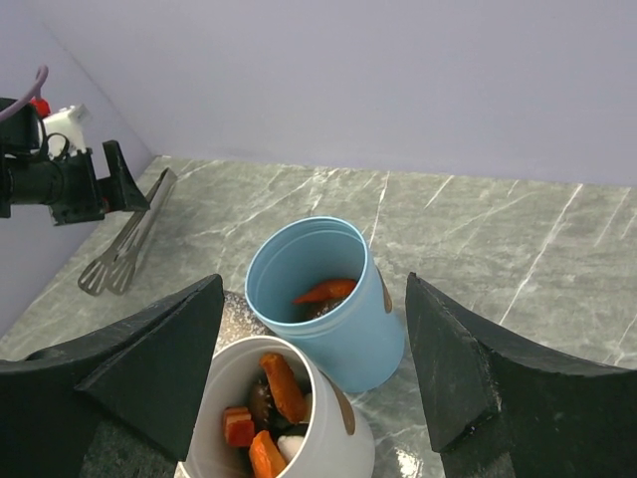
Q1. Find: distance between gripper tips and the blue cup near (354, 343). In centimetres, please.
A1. ~18.7 centimetres

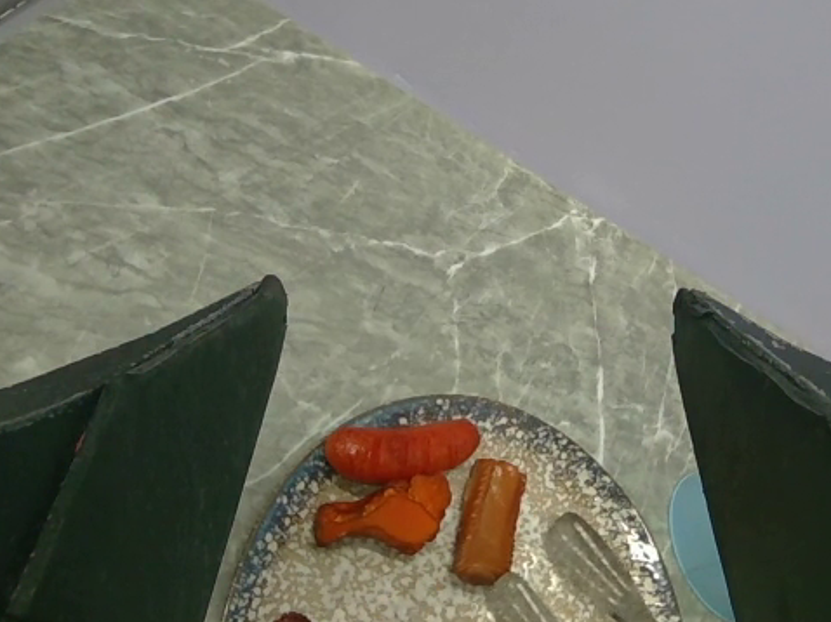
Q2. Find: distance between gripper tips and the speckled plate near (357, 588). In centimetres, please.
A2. ~25.9 centimetres

